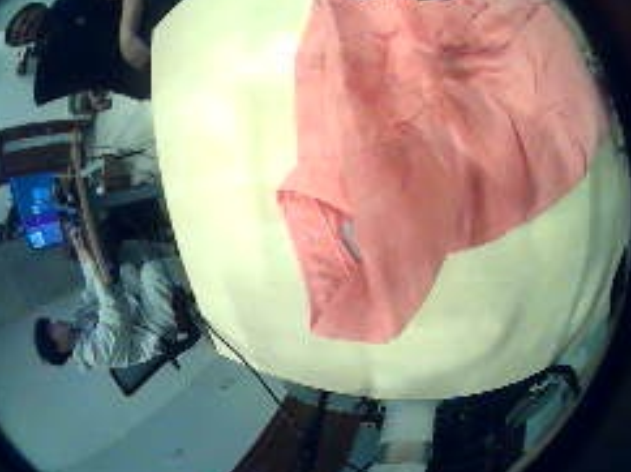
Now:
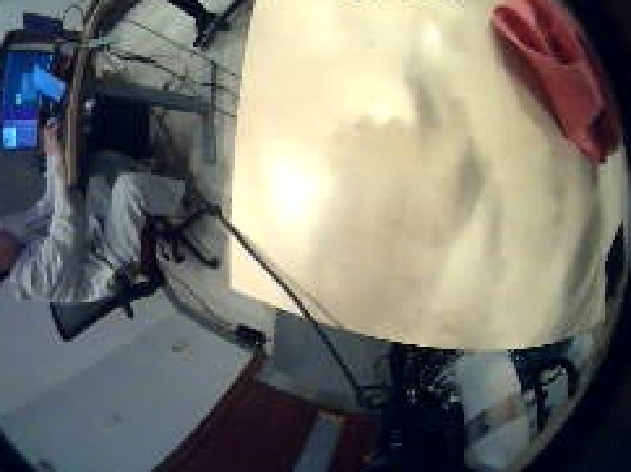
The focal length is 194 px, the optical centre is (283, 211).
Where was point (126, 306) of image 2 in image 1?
[173, 360]
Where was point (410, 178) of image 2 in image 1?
[267, 309]
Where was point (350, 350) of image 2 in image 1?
hidden
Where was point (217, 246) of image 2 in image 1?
hidden
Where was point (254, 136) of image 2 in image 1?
[196, 282]
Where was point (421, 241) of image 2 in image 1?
[288, 339]
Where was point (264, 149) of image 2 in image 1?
[202, 289]
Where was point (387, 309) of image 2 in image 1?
[292, 369]
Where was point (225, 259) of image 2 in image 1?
hidden
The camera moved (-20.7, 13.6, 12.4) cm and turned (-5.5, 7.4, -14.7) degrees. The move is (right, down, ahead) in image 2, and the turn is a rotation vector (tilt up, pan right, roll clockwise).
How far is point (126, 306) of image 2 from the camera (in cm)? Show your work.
Same point in image 1: (173, 360)
Lens distortion: too large to triangulate
Estimated depth ≈ 71.2 cm
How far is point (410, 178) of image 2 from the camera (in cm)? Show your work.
Same point in image 1: (267, 309)
Lens distortion: too large to triangulate
Estimated depth ≈ 15.6 cm
